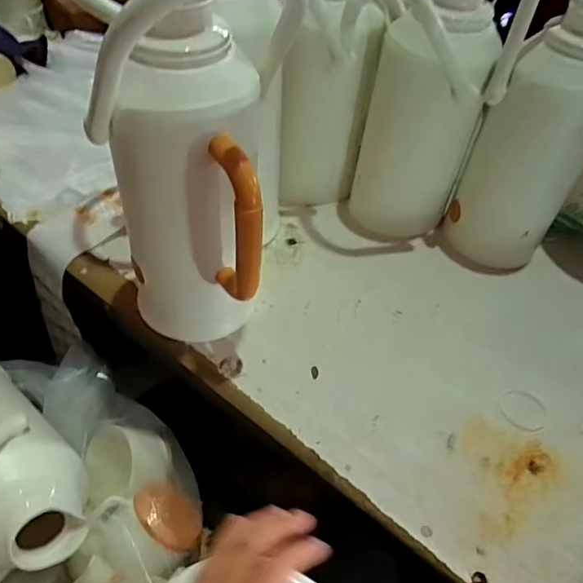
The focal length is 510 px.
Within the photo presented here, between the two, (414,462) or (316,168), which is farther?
(316,168)

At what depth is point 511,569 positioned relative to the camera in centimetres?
51.4

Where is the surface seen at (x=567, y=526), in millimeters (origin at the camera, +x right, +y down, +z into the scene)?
(311, 267, 556)

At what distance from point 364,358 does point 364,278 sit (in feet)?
0.53

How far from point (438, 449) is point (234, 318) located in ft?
1.05

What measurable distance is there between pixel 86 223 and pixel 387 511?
0.64m

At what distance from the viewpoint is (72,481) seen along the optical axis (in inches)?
22.51

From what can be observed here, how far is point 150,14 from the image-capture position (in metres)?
0.38

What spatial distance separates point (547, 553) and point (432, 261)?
1.522ft

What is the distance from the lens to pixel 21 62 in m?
1.12

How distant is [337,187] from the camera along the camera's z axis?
3.027 ft

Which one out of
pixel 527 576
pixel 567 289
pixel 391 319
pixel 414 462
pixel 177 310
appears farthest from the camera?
pixel 567 289

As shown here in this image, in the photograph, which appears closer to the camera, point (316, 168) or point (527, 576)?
point (527, 576)

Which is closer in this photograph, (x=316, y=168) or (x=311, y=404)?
(x=311, y=404)

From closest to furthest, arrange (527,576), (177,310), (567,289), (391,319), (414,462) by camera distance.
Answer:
1. (527,576)
2. (414,462)
3. (177,310)
4. (391,319)
5. (567,289)

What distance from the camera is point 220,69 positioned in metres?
0.49

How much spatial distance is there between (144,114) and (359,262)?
1.488ft

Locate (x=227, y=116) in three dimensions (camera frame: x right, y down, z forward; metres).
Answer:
(-0.063, -0.167, 0.515)

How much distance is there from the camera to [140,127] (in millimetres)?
489

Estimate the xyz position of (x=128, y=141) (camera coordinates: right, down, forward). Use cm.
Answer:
(-15.9, -14.3, 51.1)

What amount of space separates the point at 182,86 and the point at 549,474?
58.6cm

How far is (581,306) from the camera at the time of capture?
0.82 meters

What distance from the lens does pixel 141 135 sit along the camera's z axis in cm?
49.6
